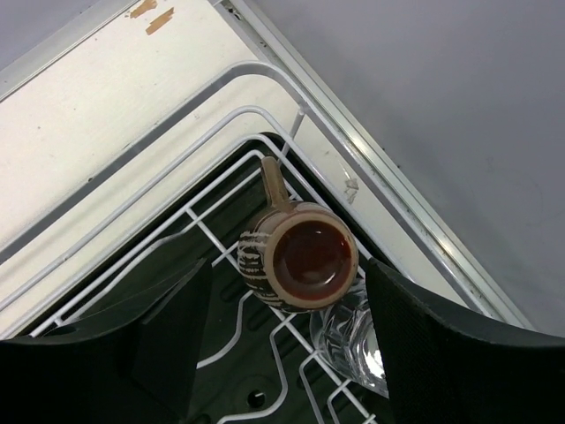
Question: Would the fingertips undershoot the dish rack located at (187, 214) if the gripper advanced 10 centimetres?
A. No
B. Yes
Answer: A.

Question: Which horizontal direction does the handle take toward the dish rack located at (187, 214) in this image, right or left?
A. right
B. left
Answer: B.

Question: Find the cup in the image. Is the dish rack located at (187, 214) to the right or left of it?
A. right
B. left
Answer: B.

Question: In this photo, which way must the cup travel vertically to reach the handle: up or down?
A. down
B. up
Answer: B.

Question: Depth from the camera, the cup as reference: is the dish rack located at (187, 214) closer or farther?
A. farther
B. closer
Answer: A.

